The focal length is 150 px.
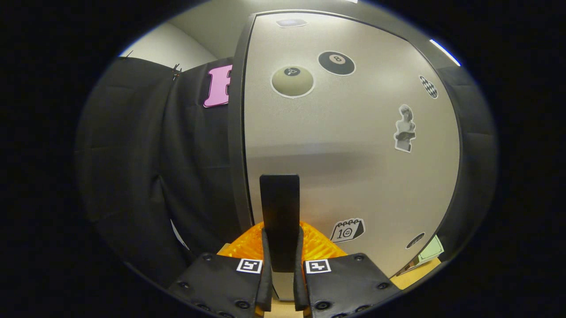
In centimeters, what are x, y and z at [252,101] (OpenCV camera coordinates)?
(-3.2, -7.3, 13.3)

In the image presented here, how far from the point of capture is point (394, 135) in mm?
131

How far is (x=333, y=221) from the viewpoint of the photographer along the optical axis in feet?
0.469

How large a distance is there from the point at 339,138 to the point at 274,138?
0.065 metres

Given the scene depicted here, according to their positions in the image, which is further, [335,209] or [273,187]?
[335,209]

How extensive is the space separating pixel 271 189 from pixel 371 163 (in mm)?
114

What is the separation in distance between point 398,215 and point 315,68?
0.244 metres

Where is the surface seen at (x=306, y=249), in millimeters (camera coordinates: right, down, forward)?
(15, 66, 78)

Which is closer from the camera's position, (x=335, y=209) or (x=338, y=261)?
(x=338, y=261)

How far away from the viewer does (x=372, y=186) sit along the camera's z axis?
0.453 ft

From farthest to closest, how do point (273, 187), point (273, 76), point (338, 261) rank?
point (273, 76) > point (273, 187) > point (338, 261)

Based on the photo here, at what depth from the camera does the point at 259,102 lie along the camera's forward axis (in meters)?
0.134

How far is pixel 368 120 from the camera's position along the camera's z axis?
0.421 ft

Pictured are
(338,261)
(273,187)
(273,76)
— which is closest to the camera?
(338,261)

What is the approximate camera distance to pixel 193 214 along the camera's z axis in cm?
48.4

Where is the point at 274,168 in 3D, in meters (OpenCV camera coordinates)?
(-0.009, 0.006, 0.136)

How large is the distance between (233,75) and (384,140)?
0.633 feet

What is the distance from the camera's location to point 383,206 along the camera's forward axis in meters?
0.141

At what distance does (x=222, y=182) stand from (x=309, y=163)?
0.461 m

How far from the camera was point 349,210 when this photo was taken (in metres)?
0.141

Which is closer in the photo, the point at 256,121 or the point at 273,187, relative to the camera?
the point at 273,187

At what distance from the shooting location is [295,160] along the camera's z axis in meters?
0.136
